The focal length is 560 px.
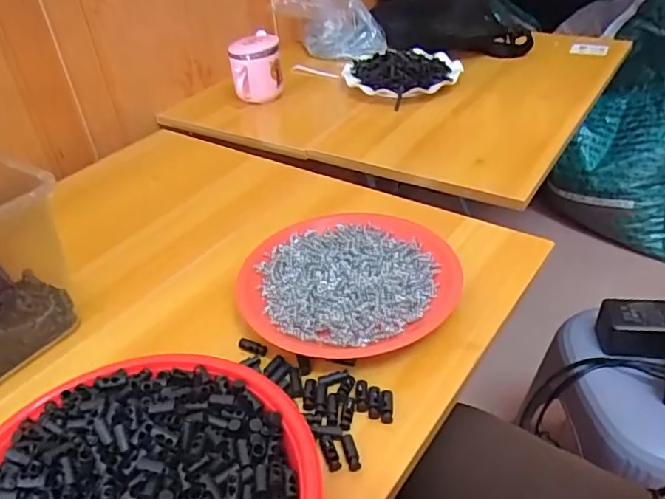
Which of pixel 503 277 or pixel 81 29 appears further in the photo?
pixel 81 29

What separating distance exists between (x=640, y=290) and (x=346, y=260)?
1.127 m

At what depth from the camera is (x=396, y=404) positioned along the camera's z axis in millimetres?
413

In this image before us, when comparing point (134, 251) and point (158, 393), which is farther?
point (134, 251)

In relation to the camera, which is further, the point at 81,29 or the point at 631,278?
the point at 631,278

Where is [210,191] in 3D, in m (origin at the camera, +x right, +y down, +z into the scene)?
(-0.154, -0.073, 0.709)

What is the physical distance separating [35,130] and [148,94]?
0.762 ft

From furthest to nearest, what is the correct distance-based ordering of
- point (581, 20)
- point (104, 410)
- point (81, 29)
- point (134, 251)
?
point (581, 20) > point (81, 29) > point (134, 251) > point (104, 410)

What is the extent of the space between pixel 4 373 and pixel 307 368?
254 millimetres

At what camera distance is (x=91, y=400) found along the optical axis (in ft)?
1.301

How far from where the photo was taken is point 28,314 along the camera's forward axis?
48.2cm

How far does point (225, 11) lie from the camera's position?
99.4 cm

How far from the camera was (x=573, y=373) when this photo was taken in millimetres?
688

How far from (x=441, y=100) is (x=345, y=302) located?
0.485 metres

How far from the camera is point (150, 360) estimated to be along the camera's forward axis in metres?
0.436

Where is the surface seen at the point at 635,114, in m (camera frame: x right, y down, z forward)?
(0.690, -0.309, 1.283)

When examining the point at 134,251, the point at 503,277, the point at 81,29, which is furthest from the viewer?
the point at 81,29

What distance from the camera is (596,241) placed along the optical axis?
1318 mm

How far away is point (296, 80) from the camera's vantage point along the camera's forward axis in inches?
38.56

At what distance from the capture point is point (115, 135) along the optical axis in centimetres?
85.3

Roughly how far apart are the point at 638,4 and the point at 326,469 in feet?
3.895

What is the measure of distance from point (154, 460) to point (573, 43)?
3.257 ft

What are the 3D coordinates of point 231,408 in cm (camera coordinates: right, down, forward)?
(-7.1, 11.2, 39.6)
